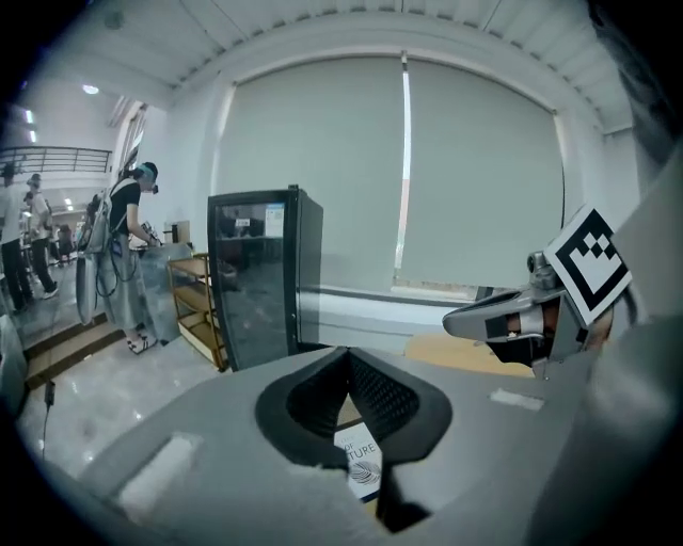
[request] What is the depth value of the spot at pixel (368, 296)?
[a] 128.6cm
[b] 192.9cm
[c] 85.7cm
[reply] a
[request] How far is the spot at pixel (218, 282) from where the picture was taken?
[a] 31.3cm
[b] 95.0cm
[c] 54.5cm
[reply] c
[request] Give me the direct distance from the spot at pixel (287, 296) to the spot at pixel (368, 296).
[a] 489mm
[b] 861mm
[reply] b
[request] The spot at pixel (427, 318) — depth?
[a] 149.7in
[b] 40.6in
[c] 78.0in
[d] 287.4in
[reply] b
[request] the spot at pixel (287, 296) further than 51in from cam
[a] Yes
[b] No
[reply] b
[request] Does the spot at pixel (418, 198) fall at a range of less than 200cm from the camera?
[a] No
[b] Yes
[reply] b
